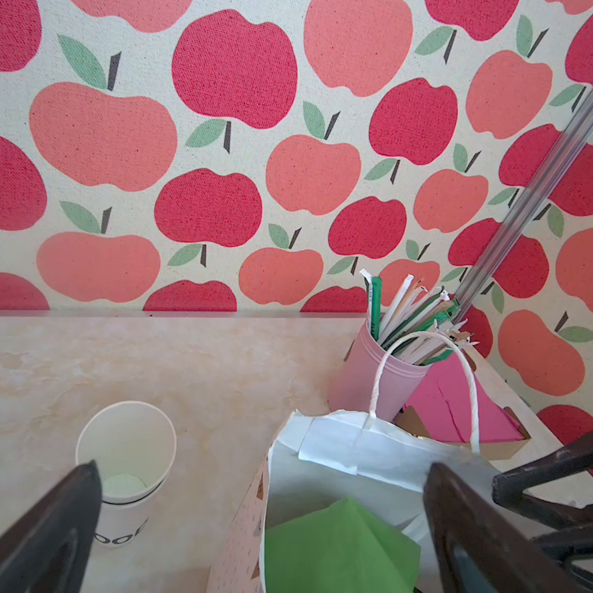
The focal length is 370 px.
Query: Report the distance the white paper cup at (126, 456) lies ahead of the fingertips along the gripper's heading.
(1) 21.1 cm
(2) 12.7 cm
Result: 1
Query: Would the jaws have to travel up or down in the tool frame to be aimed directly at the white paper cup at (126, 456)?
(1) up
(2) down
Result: 2
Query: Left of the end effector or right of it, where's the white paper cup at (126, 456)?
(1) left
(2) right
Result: 1
